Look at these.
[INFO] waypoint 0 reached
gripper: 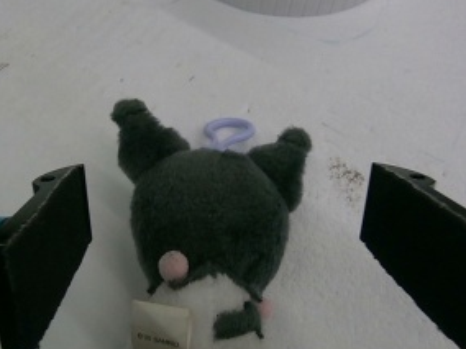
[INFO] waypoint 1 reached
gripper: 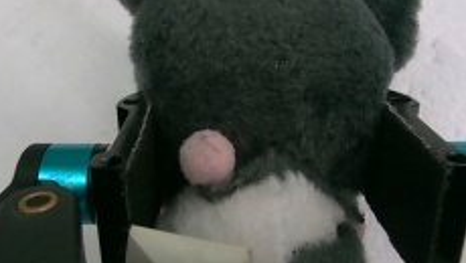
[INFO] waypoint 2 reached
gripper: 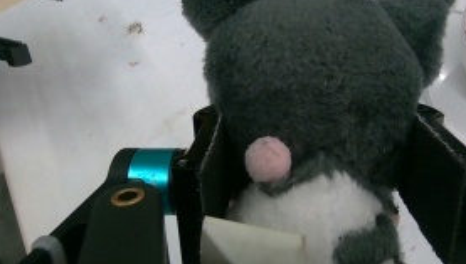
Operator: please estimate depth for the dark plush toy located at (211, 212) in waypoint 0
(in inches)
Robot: Approx. 4.7 in
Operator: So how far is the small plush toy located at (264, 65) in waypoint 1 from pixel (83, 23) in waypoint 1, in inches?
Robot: Approx. 5.4 in
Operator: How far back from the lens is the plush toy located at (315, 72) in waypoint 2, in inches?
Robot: Approx. 3.1 in
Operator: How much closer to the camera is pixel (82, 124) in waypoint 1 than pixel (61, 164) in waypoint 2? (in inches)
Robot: 6.7 in
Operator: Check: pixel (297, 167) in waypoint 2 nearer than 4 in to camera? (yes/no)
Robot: Yes
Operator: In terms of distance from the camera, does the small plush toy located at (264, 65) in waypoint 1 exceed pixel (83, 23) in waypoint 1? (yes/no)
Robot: No
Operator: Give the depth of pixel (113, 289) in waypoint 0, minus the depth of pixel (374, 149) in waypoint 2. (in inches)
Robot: 2.7 in
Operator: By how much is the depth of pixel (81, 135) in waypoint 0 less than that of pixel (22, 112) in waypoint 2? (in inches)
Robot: 7.9 in
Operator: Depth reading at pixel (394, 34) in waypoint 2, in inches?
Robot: Approx. 3.3 in
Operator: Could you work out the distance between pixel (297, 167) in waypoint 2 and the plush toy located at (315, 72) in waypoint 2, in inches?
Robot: Approx. 0.8 in
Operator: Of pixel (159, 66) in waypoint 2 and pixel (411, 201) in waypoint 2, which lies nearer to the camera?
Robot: Pixel (411, 201) in waypoint 2
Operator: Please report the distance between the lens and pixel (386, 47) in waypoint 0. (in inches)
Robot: Approx. 9.7 in
